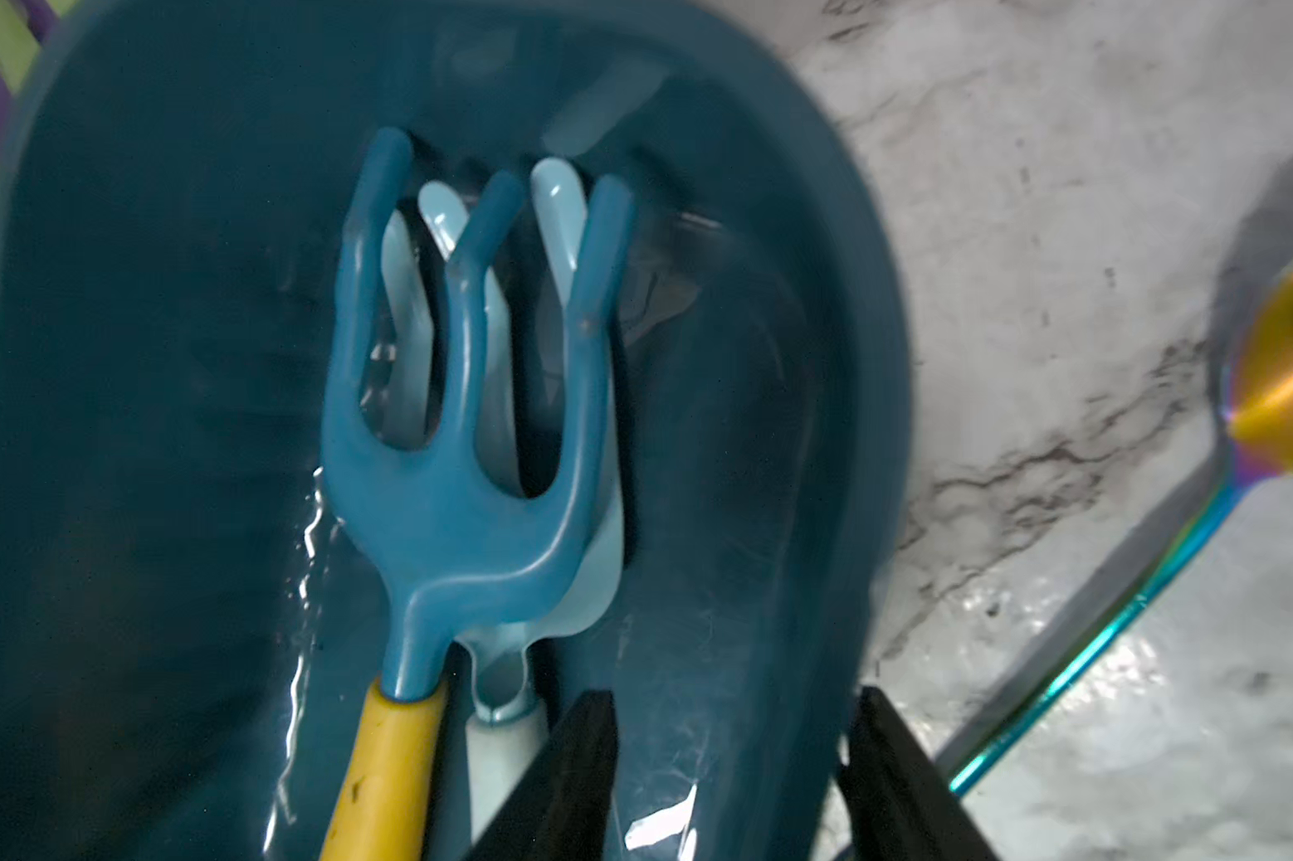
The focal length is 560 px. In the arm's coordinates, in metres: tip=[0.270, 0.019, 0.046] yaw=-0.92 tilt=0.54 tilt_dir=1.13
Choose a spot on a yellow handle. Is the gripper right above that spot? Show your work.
Yellow handle: at (378, 810)
Spot straight below the gripper: (773, 643)
Offset right in the image ~ -0.084 m
Offset up in the image ~ -0.035 m
Image right, in the arm's axes = (cos(yaw), sin(yaw)) = (cos(-0.92), sin(-0.92)) = (0.606, -0.796)
Image up, in the arm's axes = (-sin(yaw), cos(yaw)) = (0.796, 0.606)
Move = offset right * image right + offset up * image up = -0.084 * (0.606, -0.796) + (-0.035) * (0.796, 0.606) = (-0.079, 0.046) m
Goal = tip + move = (0.270, 0.019) + (-0.079, 0.046) = (0.191, 0.065) m
Length of the move = sqrt((-0.079)**2 + 0.046**2) = 0.091 m
Lined up (within 0.02 m)? 0.091 >= 0.02, so no
